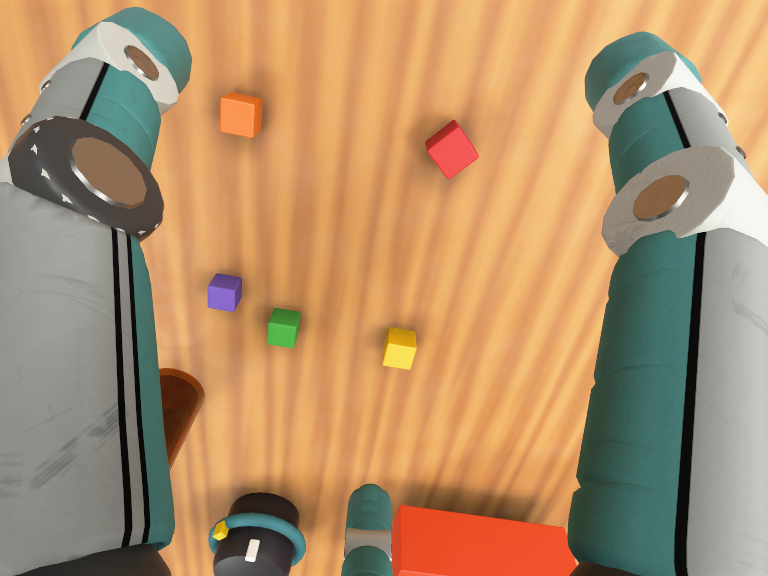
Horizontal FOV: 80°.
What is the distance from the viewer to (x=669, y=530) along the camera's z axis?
0.126 feet

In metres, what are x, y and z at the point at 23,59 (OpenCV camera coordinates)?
(-0.277, -0.176, 0.349)

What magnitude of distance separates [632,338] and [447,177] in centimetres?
32.5

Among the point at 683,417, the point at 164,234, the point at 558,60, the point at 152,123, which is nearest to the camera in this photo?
the point at 683,417

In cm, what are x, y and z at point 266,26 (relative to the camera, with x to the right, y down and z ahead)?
(-8.7, -19.3, 33.5)

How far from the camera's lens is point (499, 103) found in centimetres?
35.9

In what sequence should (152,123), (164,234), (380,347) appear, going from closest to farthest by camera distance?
1. (152,123)
2. (164,234)
3. (380,347)

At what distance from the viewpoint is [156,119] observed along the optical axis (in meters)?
0.079

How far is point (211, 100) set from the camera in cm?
36.2

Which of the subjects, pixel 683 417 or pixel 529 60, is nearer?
pixel 683 417

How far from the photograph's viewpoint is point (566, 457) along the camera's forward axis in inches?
22.83

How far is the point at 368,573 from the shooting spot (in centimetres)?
14.8

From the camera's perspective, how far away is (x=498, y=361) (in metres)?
0.499

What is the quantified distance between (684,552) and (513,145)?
14.80 inches

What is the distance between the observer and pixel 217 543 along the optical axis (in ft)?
1.998

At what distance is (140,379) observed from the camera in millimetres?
49

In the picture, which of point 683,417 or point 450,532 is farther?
point 450,532

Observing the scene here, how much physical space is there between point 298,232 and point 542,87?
0.238 m

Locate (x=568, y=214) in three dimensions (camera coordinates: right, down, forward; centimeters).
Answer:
(16.5, -6.6, 40.7)

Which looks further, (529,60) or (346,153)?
(346,153)

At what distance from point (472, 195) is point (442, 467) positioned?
37.2 centimetres

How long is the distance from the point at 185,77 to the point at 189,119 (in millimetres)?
308

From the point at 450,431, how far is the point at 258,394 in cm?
23.6
